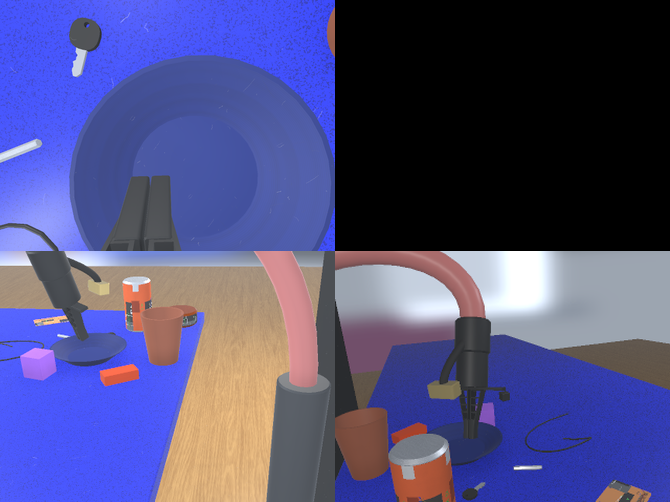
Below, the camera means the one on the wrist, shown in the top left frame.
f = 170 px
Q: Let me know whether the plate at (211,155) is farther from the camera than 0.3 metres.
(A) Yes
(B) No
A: (B) No
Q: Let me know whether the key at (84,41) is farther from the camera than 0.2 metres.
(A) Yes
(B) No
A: (B) No
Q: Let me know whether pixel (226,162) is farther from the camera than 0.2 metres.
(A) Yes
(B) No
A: (B) No
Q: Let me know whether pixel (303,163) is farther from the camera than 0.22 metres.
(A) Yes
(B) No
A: (B) No
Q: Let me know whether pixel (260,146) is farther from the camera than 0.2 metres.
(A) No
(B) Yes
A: (A) No
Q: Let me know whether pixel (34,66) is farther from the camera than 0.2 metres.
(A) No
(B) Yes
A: (A) No
